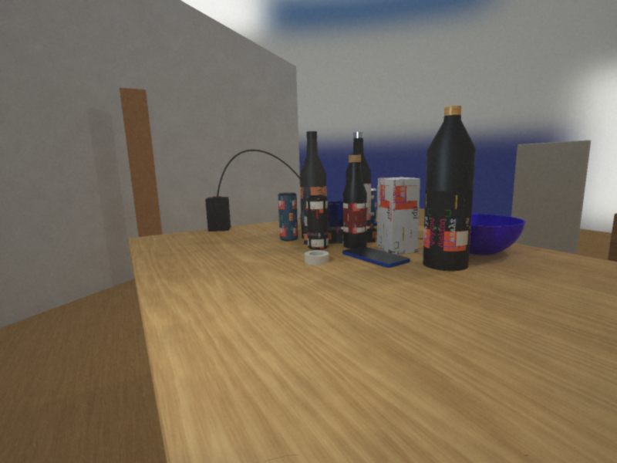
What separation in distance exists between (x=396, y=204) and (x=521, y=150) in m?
1.89

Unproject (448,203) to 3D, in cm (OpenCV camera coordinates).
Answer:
(26.3, -5.3, 64.3)

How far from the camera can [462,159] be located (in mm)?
625

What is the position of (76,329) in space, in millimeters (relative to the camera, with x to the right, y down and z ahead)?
(-1377, 584, 2030)

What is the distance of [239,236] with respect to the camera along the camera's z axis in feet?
3.46

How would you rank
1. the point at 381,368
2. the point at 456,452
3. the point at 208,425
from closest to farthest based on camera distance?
the point at 456,452, the point at 208,425, the point at 381,368

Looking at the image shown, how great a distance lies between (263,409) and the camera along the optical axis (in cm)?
30.4

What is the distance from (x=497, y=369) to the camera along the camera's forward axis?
0.35 meters

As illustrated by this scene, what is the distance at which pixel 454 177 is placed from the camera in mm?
632

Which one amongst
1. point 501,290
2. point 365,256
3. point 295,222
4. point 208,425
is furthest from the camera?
point 295,222

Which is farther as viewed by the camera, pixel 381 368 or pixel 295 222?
pixel 295 222

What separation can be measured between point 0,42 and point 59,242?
124.5 centimetres

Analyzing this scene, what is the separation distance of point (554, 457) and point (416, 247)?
1.885 ft

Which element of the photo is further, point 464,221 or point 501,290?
point 464,221

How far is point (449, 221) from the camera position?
0.65 m

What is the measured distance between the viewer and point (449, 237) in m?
0.65

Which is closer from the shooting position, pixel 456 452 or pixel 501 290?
pixel 456 452

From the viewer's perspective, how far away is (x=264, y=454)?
0.26m

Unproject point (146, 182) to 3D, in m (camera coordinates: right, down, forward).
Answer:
(-1.181, -0.356, 2.484)

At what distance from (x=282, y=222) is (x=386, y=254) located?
32.2 centimetres

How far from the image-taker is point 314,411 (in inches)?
11.78

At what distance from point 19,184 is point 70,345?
1090 millimetres

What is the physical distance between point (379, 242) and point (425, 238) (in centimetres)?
17.9
